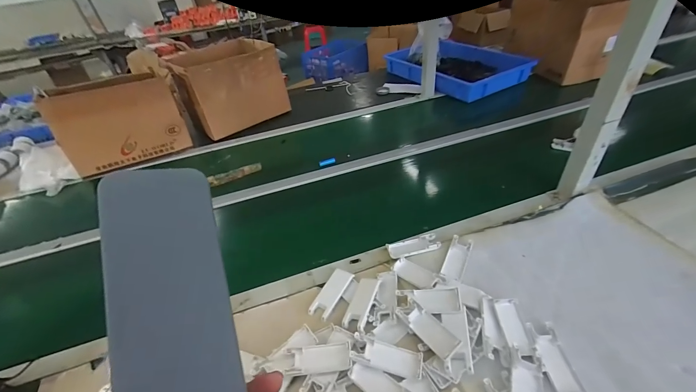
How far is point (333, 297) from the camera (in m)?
0.56
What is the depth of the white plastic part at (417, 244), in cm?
62.0
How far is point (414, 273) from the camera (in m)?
0.55
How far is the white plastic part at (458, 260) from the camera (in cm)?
57.9
